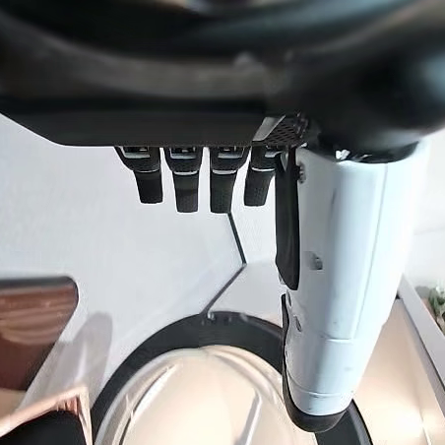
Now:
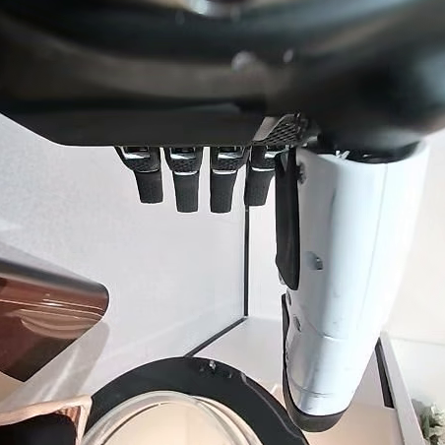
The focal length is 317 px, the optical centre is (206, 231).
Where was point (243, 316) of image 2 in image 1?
[242, 265]
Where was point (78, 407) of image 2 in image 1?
[75, 397]
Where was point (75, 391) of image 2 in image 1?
[98, 383]
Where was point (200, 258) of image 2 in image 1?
[181, 222]
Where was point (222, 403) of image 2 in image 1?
[229, 346]
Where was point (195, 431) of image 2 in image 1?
[210, 381]
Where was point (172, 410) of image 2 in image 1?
[183, 369]
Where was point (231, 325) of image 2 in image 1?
[232, 278]
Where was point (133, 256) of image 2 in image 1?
[110, 241]
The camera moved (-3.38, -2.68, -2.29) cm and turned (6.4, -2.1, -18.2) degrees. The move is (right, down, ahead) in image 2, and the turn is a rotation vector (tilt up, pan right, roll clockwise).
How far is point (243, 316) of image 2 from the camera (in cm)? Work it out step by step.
In image 1: (242, 265)
Lens distortion: small
Corrected for the turn = (242, 265) rotated by (-6.4, 2.1, 18.2) degrees = (236, 313)
Shift in x = 236 − 243 = -7 px, too small to triangulate
Estimated depth ≈ 168.0 cm
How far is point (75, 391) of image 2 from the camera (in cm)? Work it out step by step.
In image 1: (98, 383)
Lens distortion: small
Corrected for the turn = (98, 383) rotated by (-6.4, 2.1, 18.2) degrees = (56, 383)
Shift in x = 56 − 75 = -19 px
Pixels from centre = 56 − 206 = -150 px
Depth = (focal length × move right − pixels from centre × move ahead) / shift = (317 × (-3.38) − (-150) × (-2.29)) / (-19) = (-1071.46 − 343.5) / (-19) = -1414.96 / (-19) = 74.5 cm
